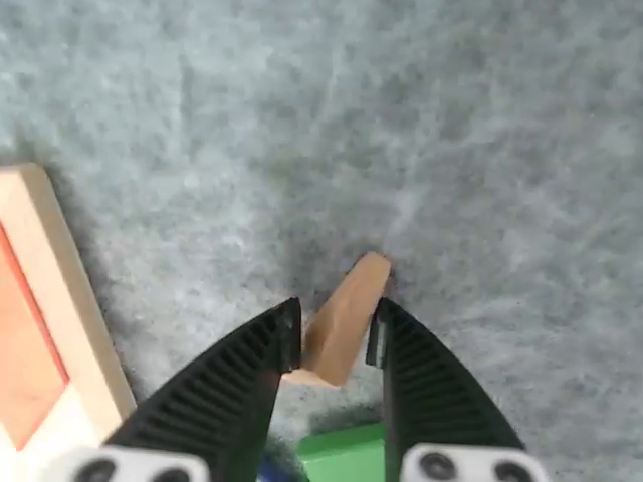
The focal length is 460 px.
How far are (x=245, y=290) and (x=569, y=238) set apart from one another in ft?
0.264

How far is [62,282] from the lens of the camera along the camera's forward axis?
0.367 ft

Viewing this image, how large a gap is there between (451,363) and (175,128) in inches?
3.13

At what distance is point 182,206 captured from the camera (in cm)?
11.1

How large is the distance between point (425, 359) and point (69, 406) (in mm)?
105

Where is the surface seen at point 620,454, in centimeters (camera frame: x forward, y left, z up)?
(13.5, -9.1, -6.5)

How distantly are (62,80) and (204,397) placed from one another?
74mm

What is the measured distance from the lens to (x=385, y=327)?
109 mm

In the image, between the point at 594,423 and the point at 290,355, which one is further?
the point at 594,423

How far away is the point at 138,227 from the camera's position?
0.376 feet

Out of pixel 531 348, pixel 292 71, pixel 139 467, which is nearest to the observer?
pixel 139 467

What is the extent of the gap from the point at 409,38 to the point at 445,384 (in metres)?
0.070

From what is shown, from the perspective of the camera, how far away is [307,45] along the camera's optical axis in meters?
0.095

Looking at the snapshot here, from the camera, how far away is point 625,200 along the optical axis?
0.104m

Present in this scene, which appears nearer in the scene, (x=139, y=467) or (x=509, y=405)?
(x=139, y=467)

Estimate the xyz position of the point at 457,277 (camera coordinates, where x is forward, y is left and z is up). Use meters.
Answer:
(0.115, -0.036, -0.011)

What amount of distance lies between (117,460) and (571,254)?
0.105 m

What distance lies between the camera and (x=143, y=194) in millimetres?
111

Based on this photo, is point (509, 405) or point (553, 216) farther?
point (509, 405)

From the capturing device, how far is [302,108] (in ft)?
0.328

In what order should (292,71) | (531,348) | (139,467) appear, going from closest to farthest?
1. (139,467)
2. (292,71)
3. (531,348)

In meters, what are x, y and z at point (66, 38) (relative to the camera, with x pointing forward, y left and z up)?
(0.096, 0.053, 0.042)

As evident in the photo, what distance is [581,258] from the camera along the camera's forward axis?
11.0 cm
